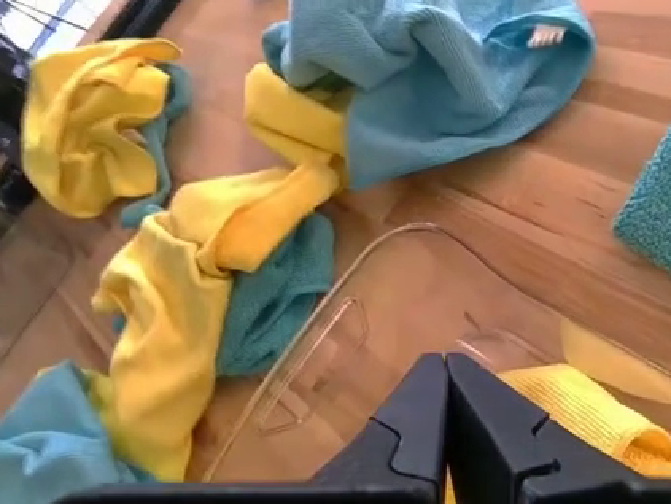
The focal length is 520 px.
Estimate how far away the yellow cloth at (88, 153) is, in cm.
50.5
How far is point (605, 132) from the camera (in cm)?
32.2
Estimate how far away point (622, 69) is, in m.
0.333
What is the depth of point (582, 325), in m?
0.285
